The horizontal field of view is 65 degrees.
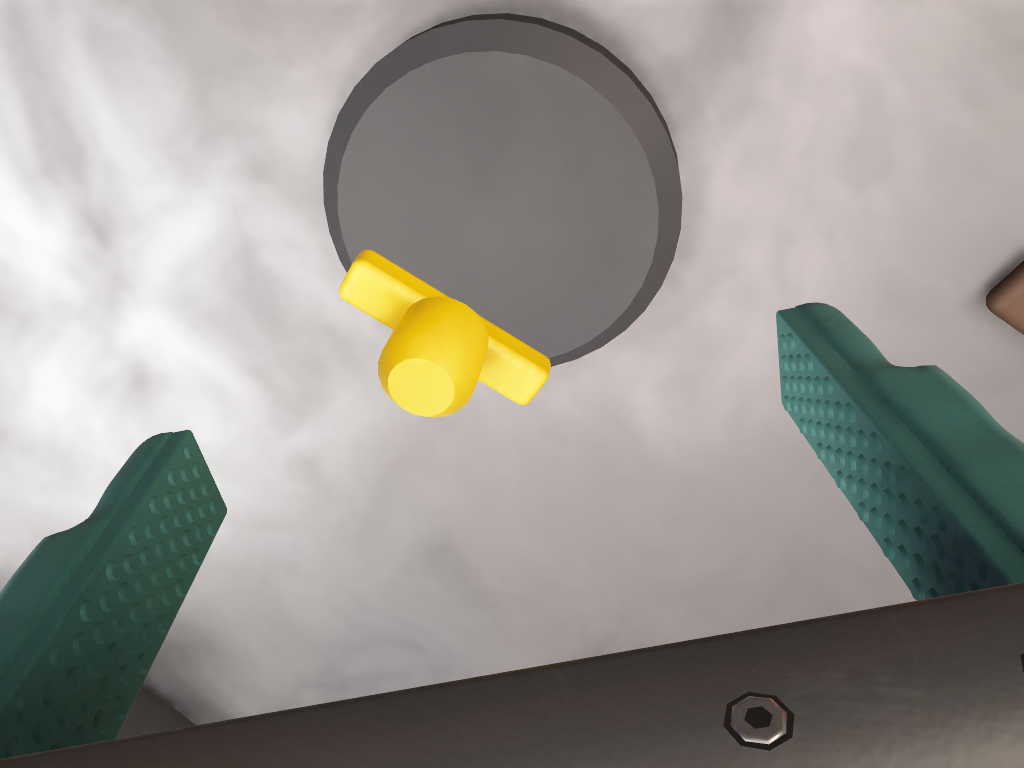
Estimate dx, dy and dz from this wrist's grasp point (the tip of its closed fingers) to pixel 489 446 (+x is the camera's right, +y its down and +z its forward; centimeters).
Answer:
(-0.3, 1.5, 11.3)

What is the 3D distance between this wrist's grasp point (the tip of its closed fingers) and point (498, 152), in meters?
0.077

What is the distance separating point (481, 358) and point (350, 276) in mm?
30

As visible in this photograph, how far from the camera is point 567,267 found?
0.210 m

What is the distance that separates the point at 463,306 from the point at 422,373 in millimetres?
18

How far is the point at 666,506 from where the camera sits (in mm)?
269

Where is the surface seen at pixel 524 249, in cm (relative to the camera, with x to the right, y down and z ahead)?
(0.3, -3.5, 21.0)

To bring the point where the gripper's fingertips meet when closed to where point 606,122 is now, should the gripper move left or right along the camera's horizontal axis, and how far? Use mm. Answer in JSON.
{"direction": "right", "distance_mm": 27}

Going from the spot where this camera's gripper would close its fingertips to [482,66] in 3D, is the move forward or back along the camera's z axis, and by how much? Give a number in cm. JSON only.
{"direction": "forward", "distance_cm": 3.4}

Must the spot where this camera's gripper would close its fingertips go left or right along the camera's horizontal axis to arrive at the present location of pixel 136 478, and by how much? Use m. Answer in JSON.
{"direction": "left", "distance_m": 0.060}

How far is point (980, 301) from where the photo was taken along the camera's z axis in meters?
0.216

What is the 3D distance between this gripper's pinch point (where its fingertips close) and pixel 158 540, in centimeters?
6.1

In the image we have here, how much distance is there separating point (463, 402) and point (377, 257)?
0.034 meters

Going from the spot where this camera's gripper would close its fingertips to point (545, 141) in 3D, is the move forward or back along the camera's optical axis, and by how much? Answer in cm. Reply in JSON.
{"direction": "forward", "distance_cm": 4.1}

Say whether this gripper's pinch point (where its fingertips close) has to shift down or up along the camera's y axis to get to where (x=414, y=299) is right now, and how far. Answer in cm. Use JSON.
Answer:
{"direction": "up", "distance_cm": 2.2}

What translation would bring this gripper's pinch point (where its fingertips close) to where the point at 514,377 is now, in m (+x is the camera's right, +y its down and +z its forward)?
(0.005, -0.007, 0.005)

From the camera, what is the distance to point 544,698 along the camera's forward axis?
2.43 inches

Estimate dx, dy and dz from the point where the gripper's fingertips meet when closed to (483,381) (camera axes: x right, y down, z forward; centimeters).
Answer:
(-0.1, -0.7, 0.7)

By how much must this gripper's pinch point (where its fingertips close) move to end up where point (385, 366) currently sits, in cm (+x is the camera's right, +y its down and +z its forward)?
(-1.8, -0.9, -1.2)

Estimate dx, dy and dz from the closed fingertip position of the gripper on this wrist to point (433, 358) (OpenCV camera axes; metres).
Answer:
(-0.009, -0.010, -0.016)
